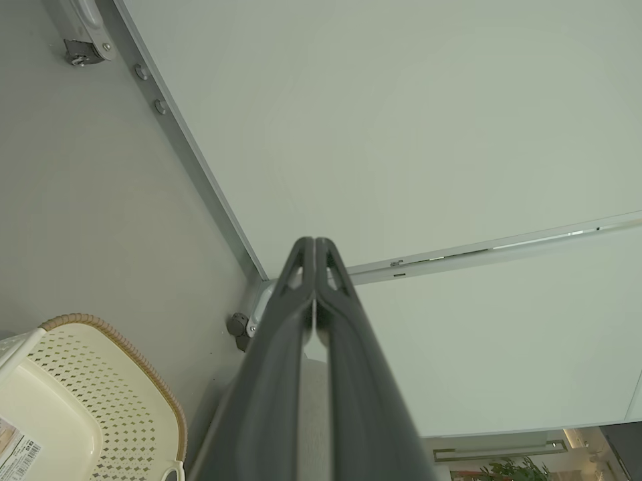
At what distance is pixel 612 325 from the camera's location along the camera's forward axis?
104.4 cm

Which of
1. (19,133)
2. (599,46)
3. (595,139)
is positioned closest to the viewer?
(19,133)

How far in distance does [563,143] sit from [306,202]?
607mm

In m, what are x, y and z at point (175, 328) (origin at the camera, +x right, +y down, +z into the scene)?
(-0.326, 0.197, 0.721)

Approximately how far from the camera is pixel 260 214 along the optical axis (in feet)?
2.970

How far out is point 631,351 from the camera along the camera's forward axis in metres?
1.103

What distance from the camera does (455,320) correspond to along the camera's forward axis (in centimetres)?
107.9

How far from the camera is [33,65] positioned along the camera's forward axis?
0.499m

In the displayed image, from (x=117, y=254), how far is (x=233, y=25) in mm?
515

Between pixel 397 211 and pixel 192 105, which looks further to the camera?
pixel 397 211

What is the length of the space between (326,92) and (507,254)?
0.657 m

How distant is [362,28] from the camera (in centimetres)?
62.9

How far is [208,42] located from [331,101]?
0.287 meters

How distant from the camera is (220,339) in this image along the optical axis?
2.858 feet

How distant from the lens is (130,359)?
0.431m

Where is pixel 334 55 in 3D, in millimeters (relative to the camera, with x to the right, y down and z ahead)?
(29, -385, 660)

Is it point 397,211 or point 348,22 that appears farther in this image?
point 397,211

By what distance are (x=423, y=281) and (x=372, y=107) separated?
53.9cm

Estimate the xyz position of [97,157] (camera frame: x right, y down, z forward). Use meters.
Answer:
(-0.432, -0.161, 0.597)

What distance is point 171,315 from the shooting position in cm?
71.6

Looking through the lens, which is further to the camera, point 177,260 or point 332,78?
point 177,260

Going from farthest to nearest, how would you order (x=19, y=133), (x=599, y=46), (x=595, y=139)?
1. (x=595, y=139)
2. (x=599, y=46)
3. (x=19, y=133)

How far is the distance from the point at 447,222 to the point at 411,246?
11.5cm
